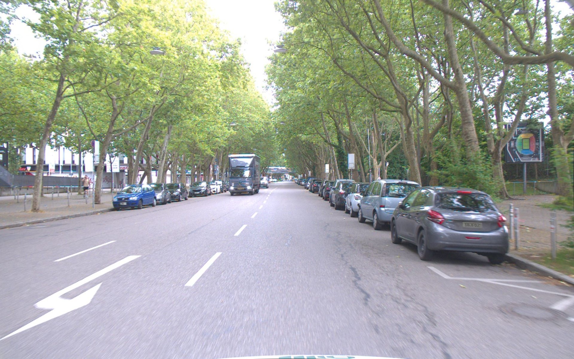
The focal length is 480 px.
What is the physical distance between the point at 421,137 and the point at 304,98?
1493 centimetres

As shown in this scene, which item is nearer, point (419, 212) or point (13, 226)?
point (419, 212)

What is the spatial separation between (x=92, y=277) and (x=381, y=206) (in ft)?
31.7

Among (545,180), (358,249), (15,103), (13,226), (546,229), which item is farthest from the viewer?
(545,180)

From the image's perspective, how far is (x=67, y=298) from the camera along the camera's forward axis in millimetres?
6120

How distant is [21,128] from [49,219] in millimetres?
16588

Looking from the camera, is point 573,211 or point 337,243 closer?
point 573,211

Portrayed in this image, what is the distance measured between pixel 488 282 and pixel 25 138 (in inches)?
1507

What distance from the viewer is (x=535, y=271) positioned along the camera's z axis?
8940mm

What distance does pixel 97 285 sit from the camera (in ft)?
22.5

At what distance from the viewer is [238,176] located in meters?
46.8

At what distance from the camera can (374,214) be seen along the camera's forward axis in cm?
1617

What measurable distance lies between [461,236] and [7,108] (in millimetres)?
30637

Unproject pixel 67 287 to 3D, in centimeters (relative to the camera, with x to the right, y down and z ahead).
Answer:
(-312, 147, 673)

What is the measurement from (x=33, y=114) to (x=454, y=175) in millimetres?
28514

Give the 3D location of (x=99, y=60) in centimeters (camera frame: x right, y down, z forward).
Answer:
(-878, -505, 2202)

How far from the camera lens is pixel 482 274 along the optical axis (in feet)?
27.6

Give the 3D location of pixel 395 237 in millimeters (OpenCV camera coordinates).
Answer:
(2673, 1490, 12362)

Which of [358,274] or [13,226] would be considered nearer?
[358,274]

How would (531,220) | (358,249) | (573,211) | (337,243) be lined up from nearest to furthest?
(573,211)
(358,249)
(337,243)
(531,220)

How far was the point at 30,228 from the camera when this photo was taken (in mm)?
17807

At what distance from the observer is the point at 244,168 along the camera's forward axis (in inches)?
1848

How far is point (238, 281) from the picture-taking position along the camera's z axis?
7190 millimetres
